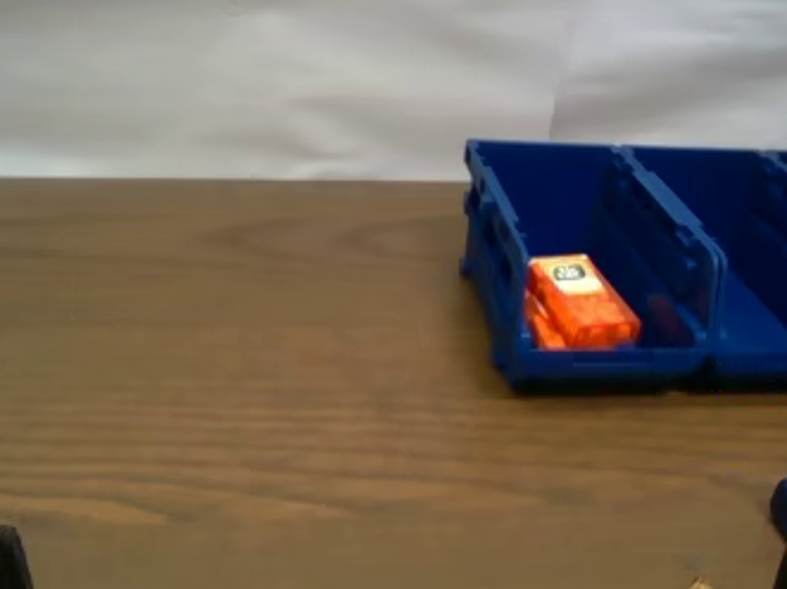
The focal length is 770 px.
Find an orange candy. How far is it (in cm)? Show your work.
Pixel: (578, 305)
Edges: (526, 302), (626, 302)
Apparent size = 626 − 526 = 100 px
Real size ≈ 5.1 cm
Depth = focal length × real size ÷ apparent size = 770 × 5.1 ÷ 100 = 39.3 cm
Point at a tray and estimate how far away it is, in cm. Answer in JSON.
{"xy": [595, 362], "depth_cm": 38.1}
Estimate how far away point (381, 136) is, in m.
0.61
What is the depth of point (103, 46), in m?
0.55
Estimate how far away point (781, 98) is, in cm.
62.0
